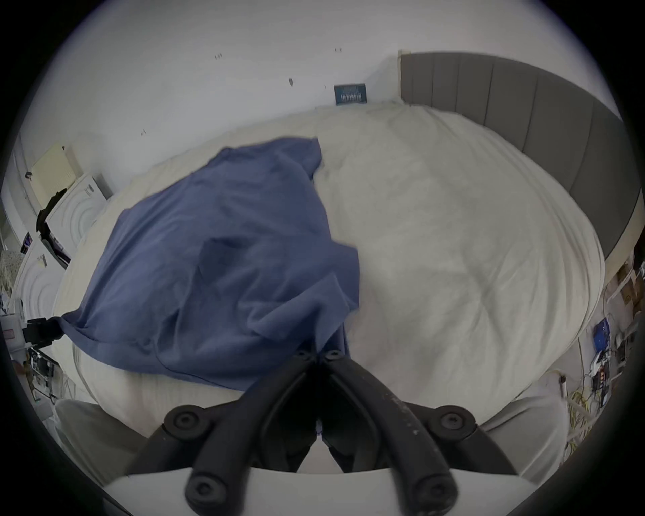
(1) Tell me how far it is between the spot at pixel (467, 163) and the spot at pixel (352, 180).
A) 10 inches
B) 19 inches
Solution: A) 10 inches
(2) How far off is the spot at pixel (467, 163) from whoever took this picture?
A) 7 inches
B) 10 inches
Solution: B) 10 inches
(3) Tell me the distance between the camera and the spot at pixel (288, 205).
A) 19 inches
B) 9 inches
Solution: B) 9 inches
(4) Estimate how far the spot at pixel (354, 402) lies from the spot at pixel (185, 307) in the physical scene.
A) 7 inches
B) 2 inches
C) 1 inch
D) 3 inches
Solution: A) 7 inches
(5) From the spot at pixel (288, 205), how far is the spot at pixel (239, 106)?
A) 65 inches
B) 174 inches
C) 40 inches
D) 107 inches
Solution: C) 40 inches
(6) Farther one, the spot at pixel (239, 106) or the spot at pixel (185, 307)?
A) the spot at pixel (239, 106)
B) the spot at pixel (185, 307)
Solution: A) the spot at pixel (239, 106)
